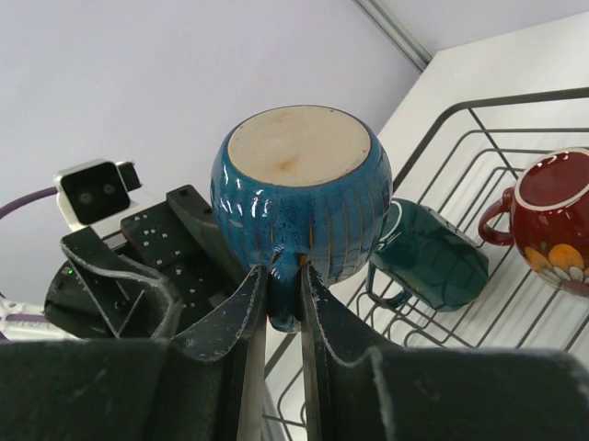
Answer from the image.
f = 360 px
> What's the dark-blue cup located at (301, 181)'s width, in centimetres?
8.0 centimetres
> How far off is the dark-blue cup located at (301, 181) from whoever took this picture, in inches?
5.7 inches
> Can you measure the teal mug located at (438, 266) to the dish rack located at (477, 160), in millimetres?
224 millimetres
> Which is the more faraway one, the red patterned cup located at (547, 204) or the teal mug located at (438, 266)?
the teal mug
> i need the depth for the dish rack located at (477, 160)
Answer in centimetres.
48.3 centimetres
